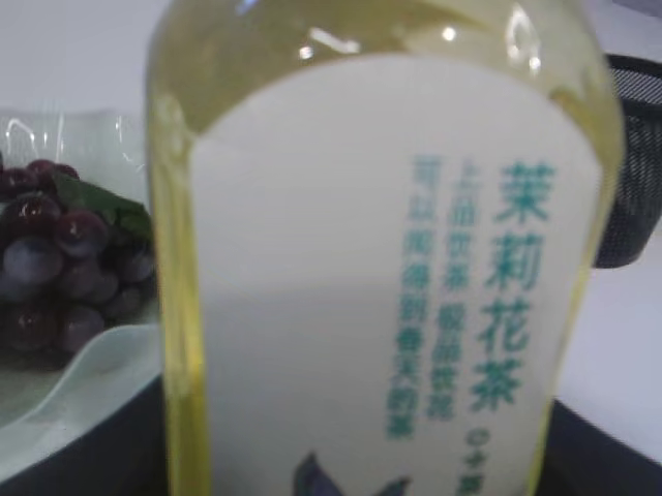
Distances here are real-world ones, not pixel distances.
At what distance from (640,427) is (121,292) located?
0.776ft

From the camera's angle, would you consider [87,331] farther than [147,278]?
No

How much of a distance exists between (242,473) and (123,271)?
0.625ft

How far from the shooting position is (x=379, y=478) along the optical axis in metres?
0.065

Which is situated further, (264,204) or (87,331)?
(87,331)

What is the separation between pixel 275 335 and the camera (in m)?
0.061

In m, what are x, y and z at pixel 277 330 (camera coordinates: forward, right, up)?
(0.061, -0.006, -0.012)

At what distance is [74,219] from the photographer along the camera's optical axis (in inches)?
7.82

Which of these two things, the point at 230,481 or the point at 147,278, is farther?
the point at 147,278

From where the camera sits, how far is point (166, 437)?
7.6 centimetres

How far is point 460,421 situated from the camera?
0.065 m

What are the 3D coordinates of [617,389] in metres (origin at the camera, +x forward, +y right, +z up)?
(0.235, 0.131, -0.072)

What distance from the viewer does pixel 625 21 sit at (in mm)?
842

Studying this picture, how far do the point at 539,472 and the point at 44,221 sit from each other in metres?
0.193

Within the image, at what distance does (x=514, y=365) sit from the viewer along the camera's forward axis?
0.065m

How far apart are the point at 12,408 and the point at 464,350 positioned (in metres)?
0.213

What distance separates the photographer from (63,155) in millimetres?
309

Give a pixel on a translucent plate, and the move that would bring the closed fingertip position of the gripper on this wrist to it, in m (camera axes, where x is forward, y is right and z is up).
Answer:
(62, 393), offset (0.072, -0.103, -0.029)
